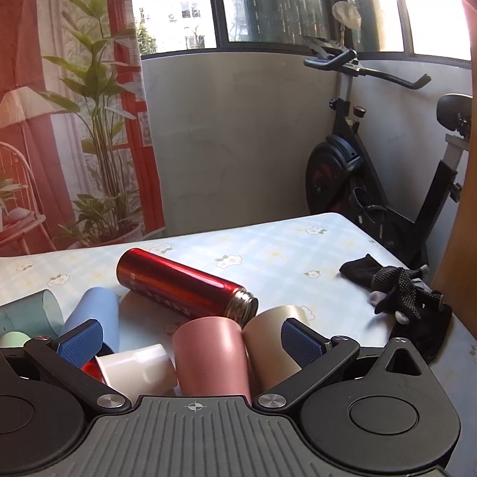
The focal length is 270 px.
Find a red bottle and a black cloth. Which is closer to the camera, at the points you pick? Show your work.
Red bottle: pixel (195, 294), depth ≈ 32.3 cm
Black cloth: pixel (425, 310), depth ≈ 28.0 cm
Depths: 28.0 < 32.3
Answer: black cloth
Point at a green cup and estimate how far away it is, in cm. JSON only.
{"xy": [34, 315], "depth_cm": 30.8}
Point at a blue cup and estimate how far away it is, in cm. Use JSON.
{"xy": [99, 303], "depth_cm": 31.3}
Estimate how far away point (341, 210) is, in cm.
104.4
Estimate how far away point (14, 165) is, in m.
0.760
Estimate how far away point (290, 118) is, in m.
1.310
